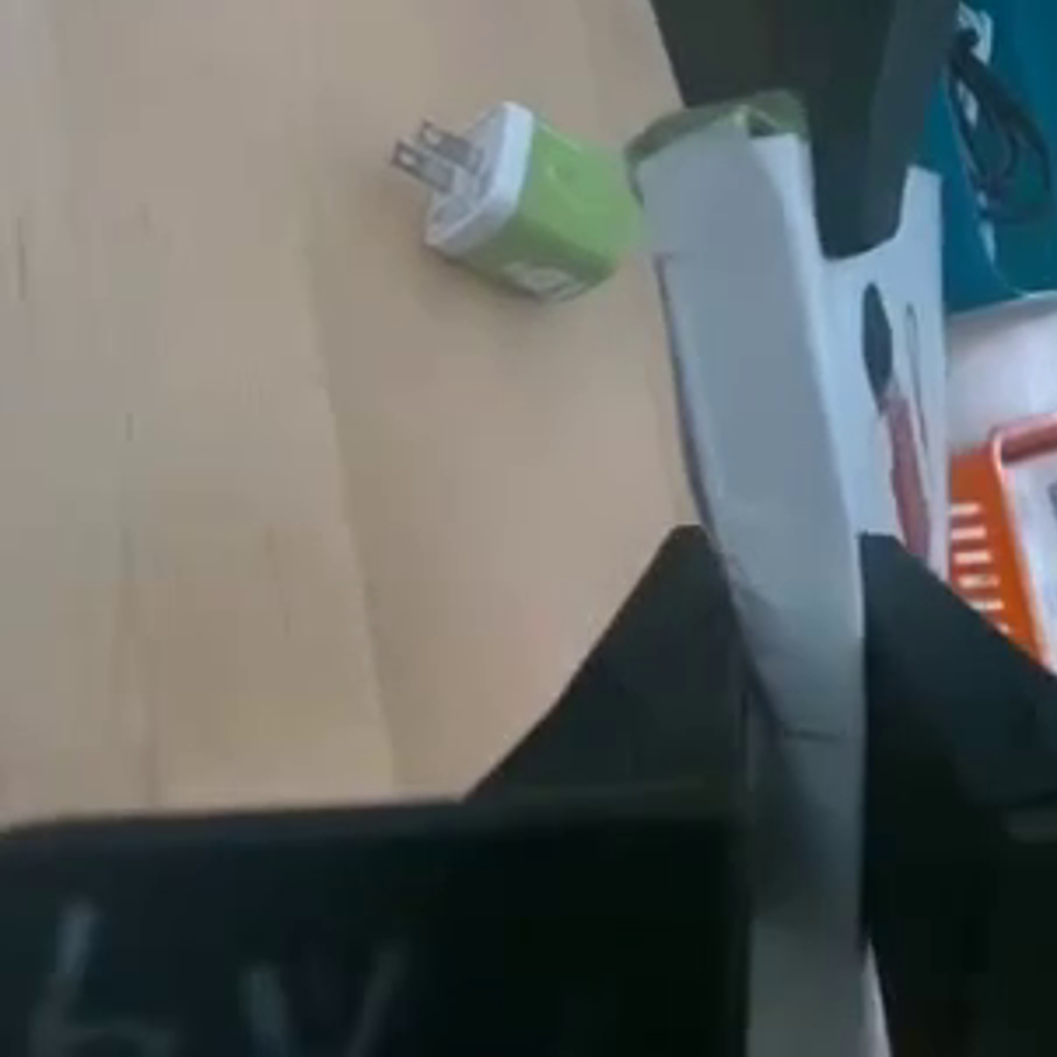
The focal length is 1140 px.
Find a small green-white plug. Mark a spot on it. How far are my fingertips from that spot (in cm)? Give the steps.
Where the fingertips would meet: pixel (782, 611), depth ≈ 10.9 cm
Small green-white plug: pixel (498, 194), depth ≈ 25.6 cm
Ahead = object depth − fingertip depth = 25.6 − 10.9 = 14.7 cm
Right of the fingertips ≈ -5.0 cm
Down from the fingertips ≈ -6.9 cm
Distance = √(ahead² + right² + down²) = √(14.7² + (-5.0)² + (-6.9)²) = 17.0 cm
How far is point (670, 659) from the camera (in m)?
0.08
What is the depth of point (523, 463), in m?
0.28
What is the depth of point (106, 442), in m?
0.22
